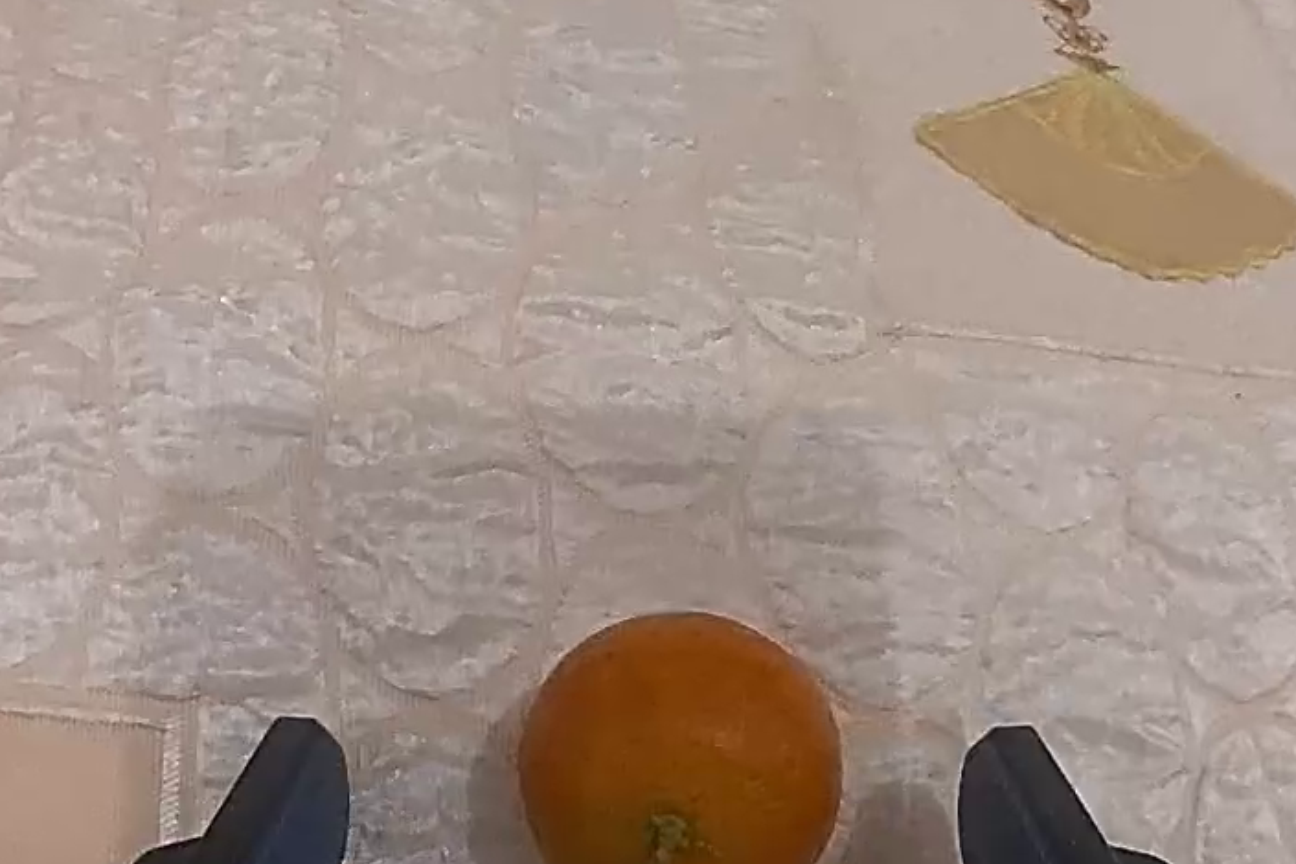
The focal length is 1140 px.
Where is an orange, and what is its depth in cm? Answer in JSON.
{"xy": [679, 747], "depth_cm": 10.2}
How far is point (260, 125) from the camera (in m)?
0.156
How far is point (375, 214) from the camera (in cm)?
15.2
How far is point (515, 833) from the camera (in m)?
0.123
